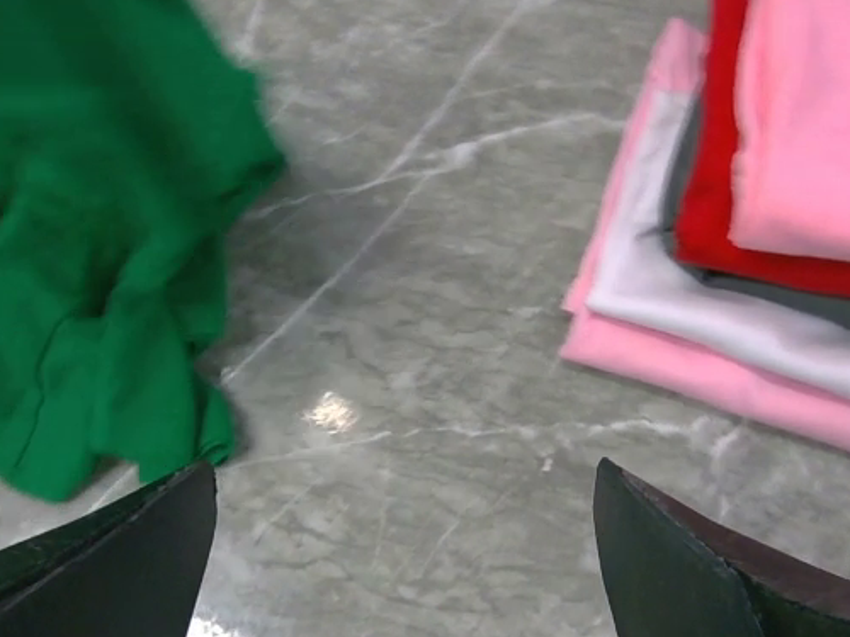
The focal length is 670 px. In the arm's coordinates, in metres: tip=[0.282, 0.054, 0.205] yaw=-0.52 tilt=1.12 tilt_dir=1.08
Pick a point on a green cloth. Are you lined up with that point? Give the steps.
Green cloth: at (65, 310)
Where the gripper would land, going straight down: (438, 524)
Gap right in the picture ≈ -0.192 m
Gap up in the picture ≈ 0.106 m
Picture right, in the arm's axes = (cos(yaw), sin(yaw)) = (cos(-0.52), sin(-0.52)) = (0.868, -0.497)
Picture up, in the arm's axes = (-sin(yaw), cos(yaw)) = (0.497, 0.868)
Move = gap right × picture right + gap up × picture up = -0.192 × (0.868, -0.497) + 0.106 × (0.497, 0.868) = (-0.114, 0.187) m
Goal = tip + move = (0.282, 0.054) + (-0.114, 0.187) = (0.168, 0.241) m
Length of the move = √((-0.114)² + 0.187²) = 0.219 m
Lined up (within 0.02 m)? 0.219 ≥ 0.02, so no
